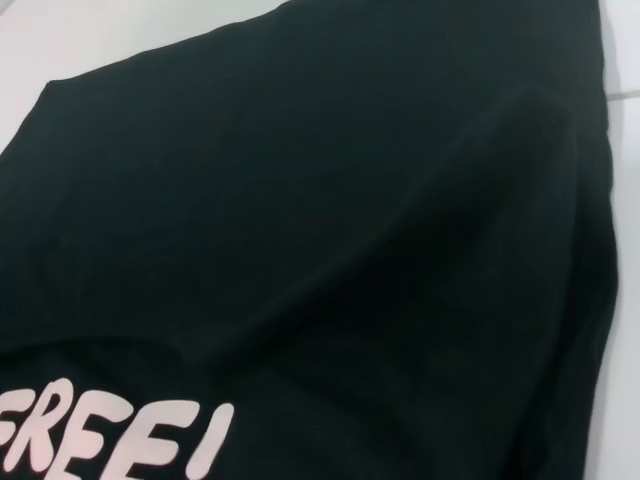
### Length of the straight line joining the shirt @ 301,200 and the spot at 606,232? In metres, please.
I'd say 0.166m.

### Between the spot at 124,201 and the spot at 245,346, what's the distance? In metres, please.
Somewhere around 0.195m.

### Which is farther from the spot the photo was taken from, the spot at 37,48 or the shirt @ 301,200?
The spot at 37,48 is deeper.

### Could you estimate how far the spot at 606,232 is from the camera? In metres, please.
Around 0.269m.

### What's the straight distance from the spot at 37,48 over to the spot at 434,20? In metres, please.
Around 0.552m.

